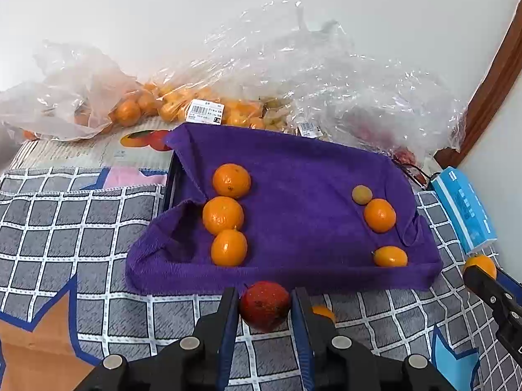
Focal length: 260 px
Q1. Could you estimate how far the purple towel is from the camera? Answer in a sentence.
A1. The photo places the purple towel at a depth of 28.8 centimeters.

